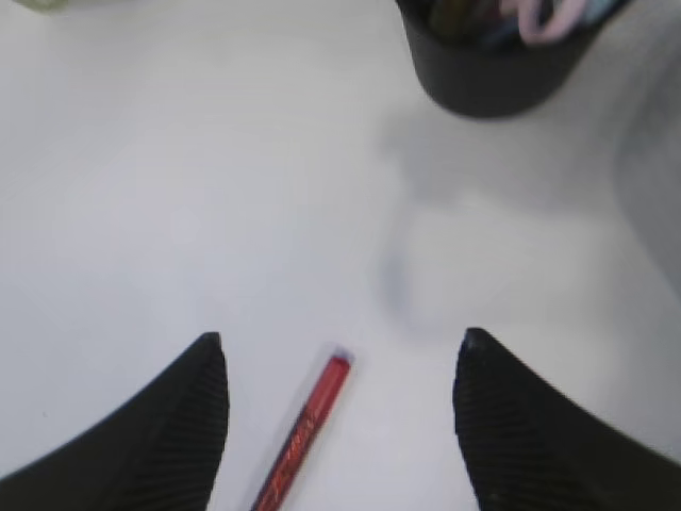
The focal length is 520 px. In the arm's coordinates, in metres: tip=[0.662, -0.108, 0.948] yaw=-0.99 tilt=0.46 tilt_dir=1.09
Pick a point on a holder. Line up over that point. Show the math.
Holder: pixel (490, 76)
Going straight down, the gripper lands at: (401, 276)
Offset right in the image ≈ 0.037 m
Offset up in the image ≈ 0.077 m
Image right, in the arm's axes = (cos(yaw), sin(yaw)) = (cos(-0.99), sin(-0.99)) = (0.549, -0.836)
Image up, in the arm's axes = (-sin(yaw), cos(yaw)) = (0.836, 0.549)
Move = offset right · image right + offset up · image up = 0.037 · (0.549, -0.836) + 0.077 · (0.836, 0.549) = (0.085, 0.011) m
Target = tip + move = (0.662, -0.108) + (0.085, 0.011) = (0.747, -0.097) m
Distance to move = √(0.085² + 0.011²) = 0.086 m
Lined up already (within 0.02 m)? 0.086 ≥ 0.02, so no
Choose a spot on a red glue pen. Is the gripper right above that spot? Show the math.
Red glue pen: pixel (303, 426)
Going straight down, the gripper lands at: (401, 276)
Offset right in the image ≈ -0.050 m
Offset up in the image ≈ -0.078 m
Image right, in the arm's axes = (cos(yaw), sin(yaw)) = (cos(-0.99), sin(-0.99)) = (0.549, -0.836)
Image up, in the arm's axes = (-sin(yaw), cos(yaw)) = (0.836, 0.549)
Move = offset right · image right + offset up · image up = -0.050 · (0.549, -0.836) + (-0.078) · (0.836, 0.549) = (-0.093, -0.001) m
Target = tip + move = (0.662, -0.108) + (-0.093, -0.001) = (0.569, -0.109) m
Distance to move = √((-0.093)² + (-0.001)²) = 0.093 m
Lined up (within 0.02 m)? 0.093 ≥ 0.02, so no
